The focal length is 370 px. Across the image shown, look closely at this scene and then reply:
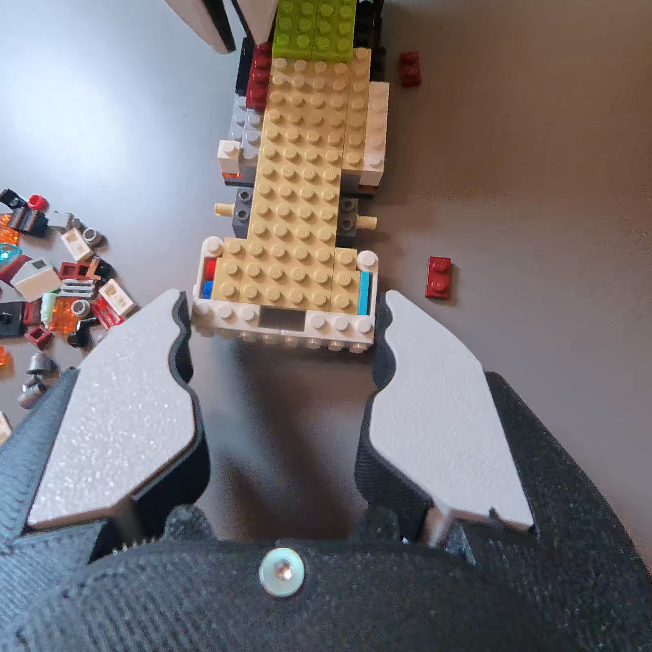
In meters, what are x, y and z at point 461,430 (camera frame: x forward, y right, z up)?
(0.079, 0.027, -0.021)

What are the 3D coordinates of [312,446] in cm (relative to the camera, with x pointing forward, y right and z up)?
(14.2, -0.6, -4.6)

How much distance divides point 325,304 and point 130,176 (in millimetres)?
122

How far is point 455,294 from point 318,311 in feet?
0.19

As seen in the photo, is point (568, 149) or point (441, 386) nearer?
point (441, 386)

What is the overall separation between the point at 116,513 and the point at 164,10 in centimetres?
24.9

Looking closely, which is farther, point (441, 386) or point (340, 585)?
point (441, 386)

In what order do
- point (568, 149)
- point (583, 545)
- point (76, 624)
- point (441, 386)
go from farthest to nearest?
point (568, 149) > point (441, 386) > point (583, 545) > point (76, 624)

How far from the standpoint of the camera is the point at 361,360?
14.8cm

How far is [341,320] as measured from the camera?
0.13 m

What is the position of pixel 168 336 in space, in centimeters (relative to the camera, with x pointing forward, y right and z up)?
(9.7, -4.3, -0.3)

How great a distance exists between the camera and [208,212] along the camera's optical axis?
0.541ft

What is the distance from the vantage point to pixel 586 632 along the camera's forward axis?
0.174 feet

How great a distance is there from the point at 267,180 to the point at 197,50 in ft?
0.36

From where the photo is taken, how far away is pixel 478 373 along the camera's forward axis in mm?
95

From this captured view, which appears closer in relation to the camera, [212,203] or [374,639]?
[374,639]

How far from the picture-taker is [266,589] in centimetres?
4.9

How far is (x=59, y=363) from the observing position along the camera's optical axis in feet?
0.50

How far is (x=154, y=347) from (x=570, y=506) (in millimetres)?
92

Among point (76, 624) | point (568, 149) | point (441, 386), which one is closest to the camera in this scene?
point (76, 624)

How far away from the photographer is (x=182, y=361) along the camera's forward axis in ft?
0.32

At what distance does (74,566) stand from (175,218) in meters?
0.15

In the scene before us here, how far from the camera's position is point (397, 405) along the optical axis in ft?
0.27
